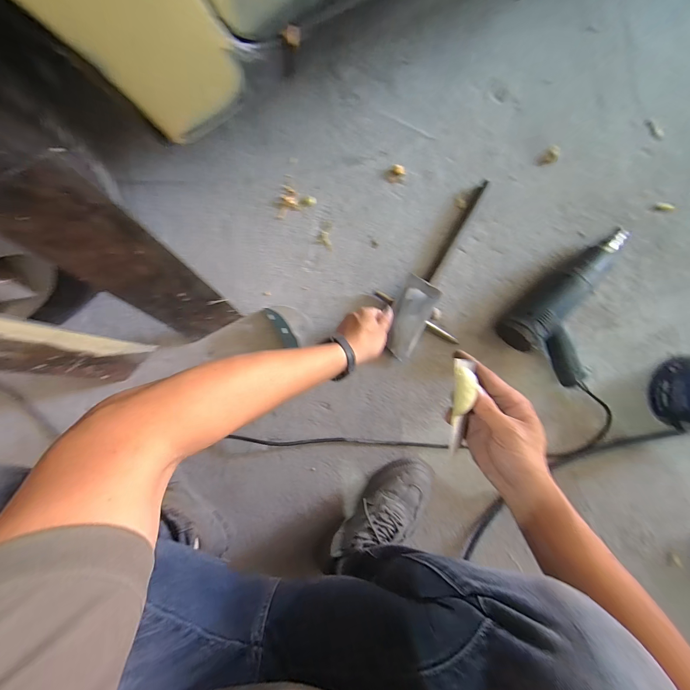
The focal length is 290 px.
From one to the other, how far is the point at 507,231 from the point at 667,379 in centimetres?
42.2

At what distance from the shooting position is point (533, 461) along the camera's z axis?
0.284 meters

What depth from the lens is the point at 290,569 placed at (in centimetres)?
53.4

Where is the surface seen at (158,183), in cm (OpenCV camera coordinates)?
(-31.7, -27.3, 49.6)

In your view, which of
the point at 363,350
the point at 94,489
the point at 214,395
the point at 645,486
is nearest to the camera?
the point at 94,489

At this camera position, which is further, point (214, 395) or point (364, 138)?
point (364, 138)

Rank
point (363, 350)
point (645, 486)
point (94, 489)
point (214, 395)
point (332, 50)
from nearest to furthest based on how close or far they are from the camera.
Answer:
point (94, 489), point (214, 395), point (363, 350), point (332, 50), point (645, 486)

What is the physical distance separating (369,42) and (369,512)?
0.818 metres

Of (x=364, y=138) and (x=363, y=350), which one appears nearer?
(x=363, y=350)

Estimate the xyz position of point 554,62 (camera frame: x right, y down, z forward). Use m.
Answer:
(0.379, -0.512, 0.530)

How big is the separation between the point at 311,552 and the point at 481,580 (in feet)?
1.280

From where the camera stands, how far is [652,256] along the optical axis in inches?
21.69

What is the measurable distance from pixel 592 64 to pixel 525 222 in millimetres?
290

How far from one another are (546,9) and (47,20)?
0.735 m

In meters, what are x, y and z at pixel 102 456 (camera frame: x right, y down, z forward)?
(-0.149, 0.069, 0.180)

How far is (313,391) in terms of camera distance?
1.781 ft

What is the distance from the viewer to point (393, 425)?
0.556 metres

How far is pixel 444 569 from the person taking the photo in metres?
0.271

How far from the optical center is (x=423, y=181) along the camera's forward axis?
53.5cm

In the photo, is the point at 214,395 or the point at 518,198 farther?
the point at 518,198

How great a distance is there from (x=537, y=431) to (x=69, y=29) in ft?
1.536

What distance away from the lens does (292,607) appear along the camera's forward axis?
0.341 meters

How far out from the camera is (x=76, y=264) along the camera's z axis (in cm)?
31.8
